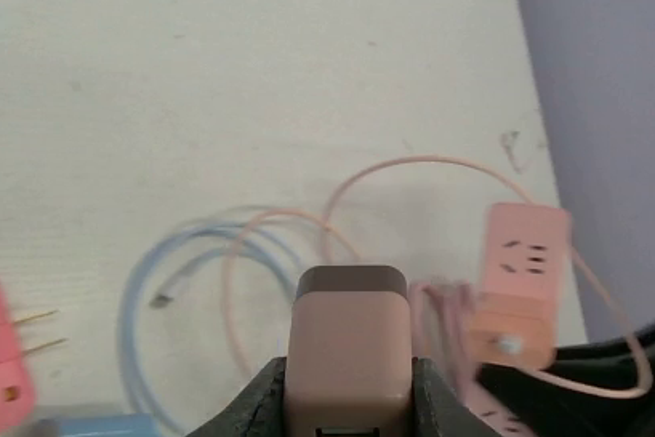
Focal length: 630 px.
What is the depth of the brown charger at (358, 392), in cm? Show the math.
Physical span ≈ 2.5 cm
Edge pixels: (284, 392), (412, 392)
Apparent span = 412 − 284 = 128 px
Depth = focal length × physical span / apparent span = 630 × 2.5 / 128 = 12.3 cm
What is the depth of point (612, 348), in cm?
35.9
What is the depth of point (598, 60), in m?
0.721
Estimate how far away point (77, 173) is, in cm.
29.3
